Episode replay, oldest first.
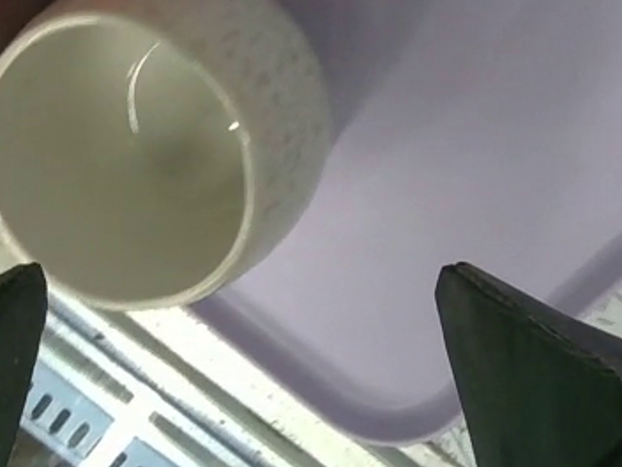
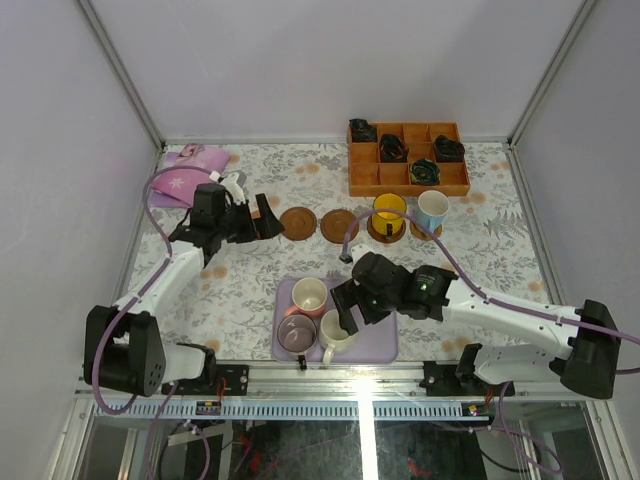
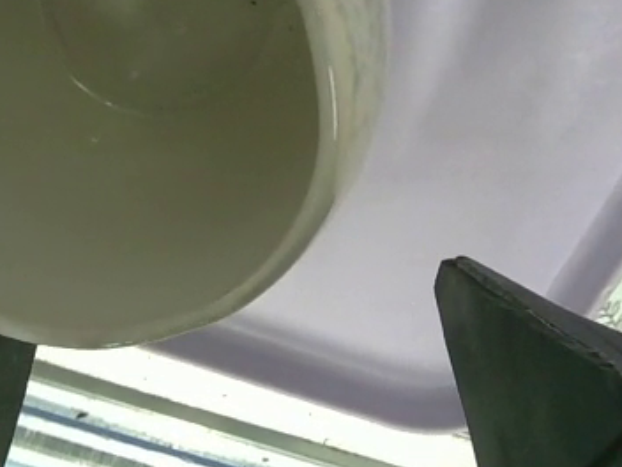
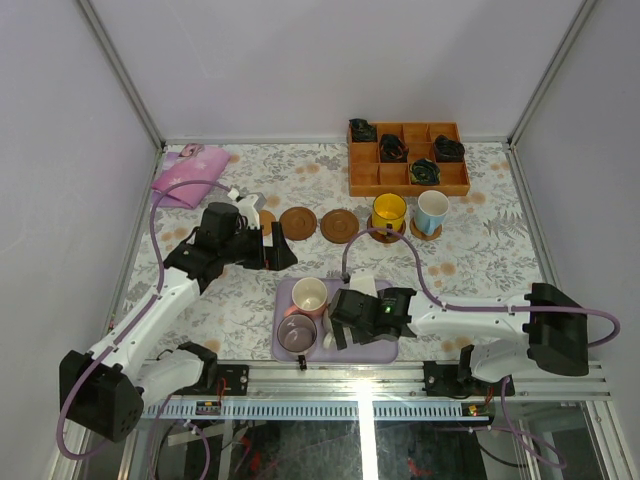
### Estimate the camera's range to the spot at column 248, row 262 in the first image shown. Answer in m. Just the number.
0.177

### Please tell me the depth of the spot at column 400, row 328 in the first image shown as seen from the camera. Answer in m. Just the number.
0.269

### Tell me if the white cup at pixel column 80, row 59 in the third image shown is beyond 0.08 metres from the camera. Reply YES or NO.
YES

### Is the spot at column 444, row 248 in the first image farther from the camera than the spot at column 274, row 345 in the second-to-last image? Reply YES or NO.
YES

